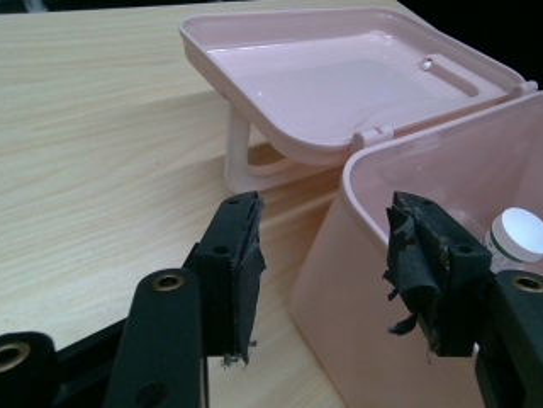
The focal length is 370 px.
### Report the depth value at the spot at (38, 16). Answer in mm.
about 399mm

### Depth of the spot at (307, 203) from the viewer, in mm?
about 307mm

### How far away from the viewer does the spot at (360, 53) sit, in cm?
about 31.6cm

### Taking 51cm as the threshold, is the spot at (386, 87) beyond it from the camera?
no

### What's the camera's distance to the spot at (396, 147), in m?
about 0.175m

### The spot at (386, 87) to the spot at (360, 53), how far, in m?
about 0.058m

